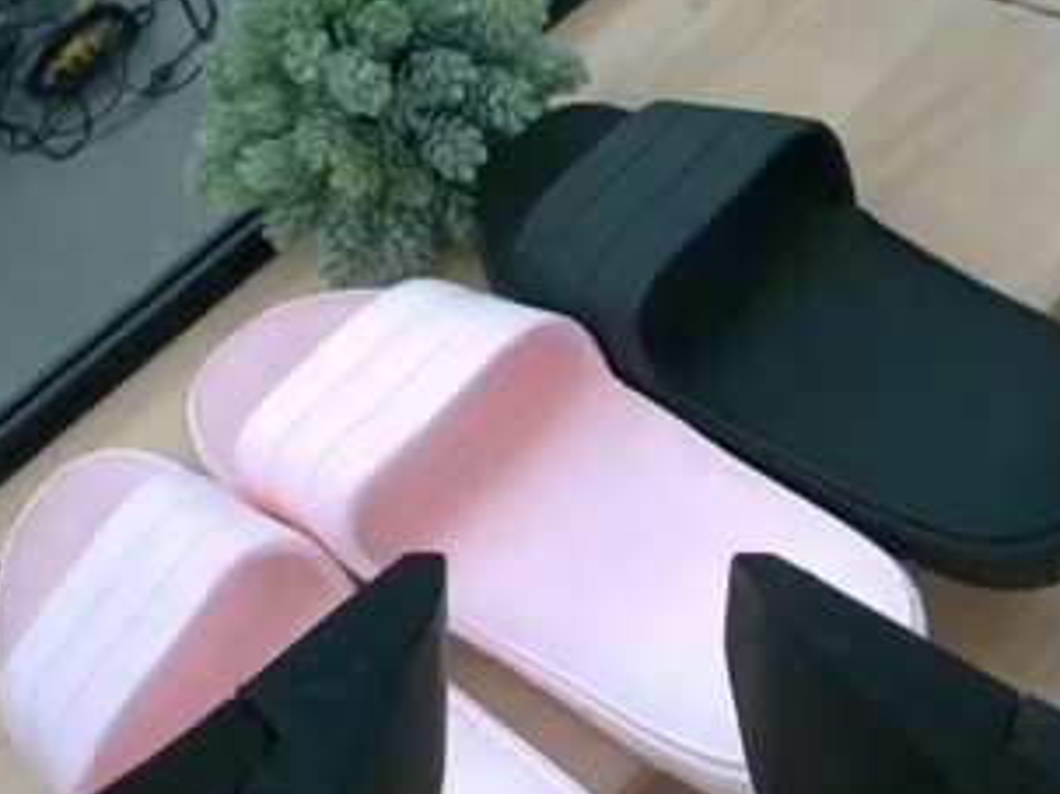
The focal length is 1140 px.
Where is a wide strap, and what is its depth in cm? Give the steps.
Position in the image: (383, 383)
Endpoints: (287, 520), (497, 299)
Span in the image = sqrt((497 - 287)**2 + (520 - 299)**2) = 305 px
Real span ~ 9.1 cm
Distance from the camera = focal length * real span / span in the image = 1140 * 9.1 / 305 = 34.0 cm
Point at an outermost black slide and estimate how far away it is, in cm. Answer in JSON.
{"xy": [918, 400], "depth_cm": 30.7}
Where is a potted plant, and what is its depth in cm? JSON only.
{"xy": [390, 68], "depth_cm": 39.9}
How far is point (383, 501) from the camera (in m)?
0.311
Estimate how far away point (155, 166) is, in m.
2.181
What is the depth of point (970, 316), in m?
0.317
